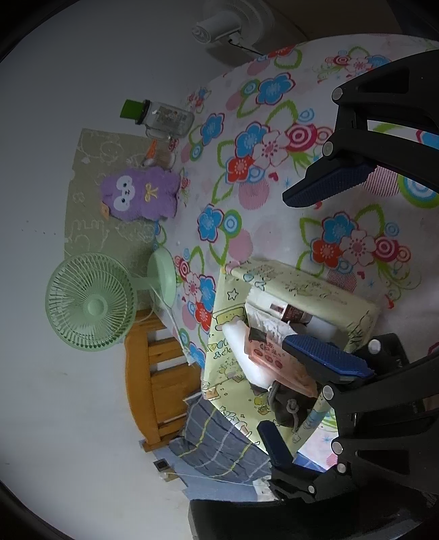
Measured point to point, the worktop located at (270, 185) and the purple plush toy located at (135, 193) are 33.4 centimeters apart.
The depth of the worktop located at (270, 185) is 27.8 centimeters.
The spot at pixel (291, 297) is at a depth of 15.8 centimeters.
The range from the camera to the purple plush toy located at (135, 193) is 43.7 centimeters.
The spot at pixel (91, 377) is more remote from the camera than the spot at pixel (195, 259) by 13.4 centimeters.
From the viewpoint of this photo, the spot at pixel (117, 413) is 67.5 centimeters away.
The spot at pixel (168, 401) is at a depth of 81.8 centimeters.
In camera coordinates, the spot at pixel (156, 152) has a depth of 45.8 centimeters.
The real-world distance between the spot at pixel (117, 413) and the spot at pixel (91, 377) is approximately 27.1 centimeters.
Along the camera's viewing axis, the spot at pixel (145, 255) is 61.9 centimeters out.
